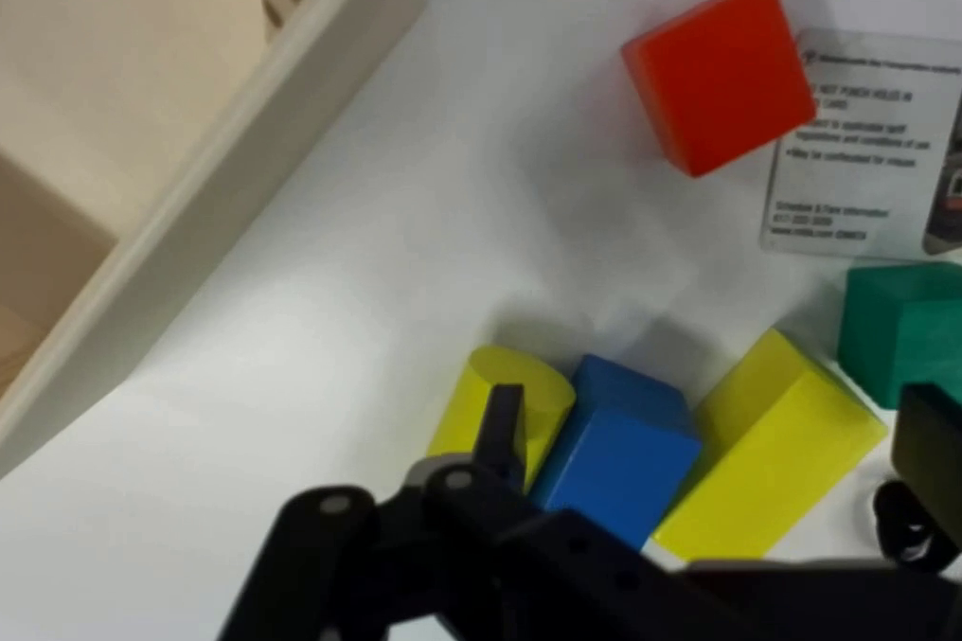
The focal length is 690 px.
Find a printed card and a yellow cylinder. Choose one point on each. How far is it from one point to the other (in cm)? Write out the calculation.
Printed card: pixel (852, 151), depth ≈ 17.3 cm
Yellow cylinder: pixel (459, 411), depth ≈ 16.7 cm
Gap across the image ≈ 11.6 cm
Depth gap = 17.3 − 16.7 = 0.6 cm
Distance = √(gap across the image² + depth gap²) = √(11.6² + 0.6²) = 11.6 cm
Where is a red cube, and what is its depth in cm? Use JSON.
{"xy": [729, 85], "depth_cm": 13.8}
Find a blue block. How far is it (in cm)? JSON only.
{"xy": [625, 454], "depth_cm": 16.3}
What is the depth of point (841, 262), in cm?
18.4
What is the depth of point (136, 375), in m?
0.184
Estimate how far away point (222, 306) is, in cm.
17.8
